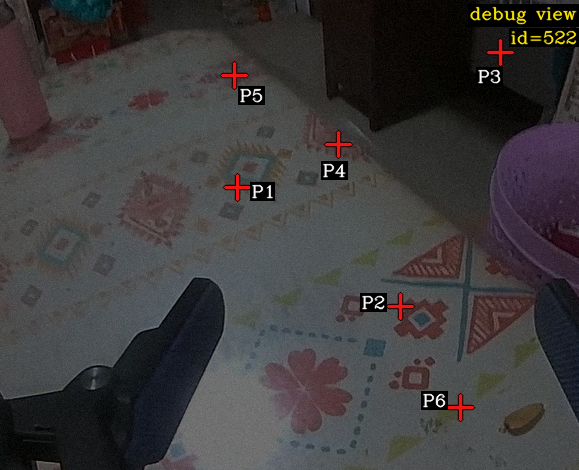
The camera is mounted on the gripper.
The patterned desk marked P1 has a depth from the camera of 39 centimeters.
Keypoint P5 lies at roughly 55 centimeters from the camera.
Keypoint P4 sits 42 centimeters from the camera.
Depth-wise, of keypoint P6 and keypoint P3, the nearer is keypoint P6.
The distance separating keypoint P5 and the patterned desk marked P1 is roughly 23 centimeters.
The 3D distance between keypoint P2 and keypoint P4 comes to 19 centimeters.
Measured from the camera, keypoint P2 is 28 centimeters away.
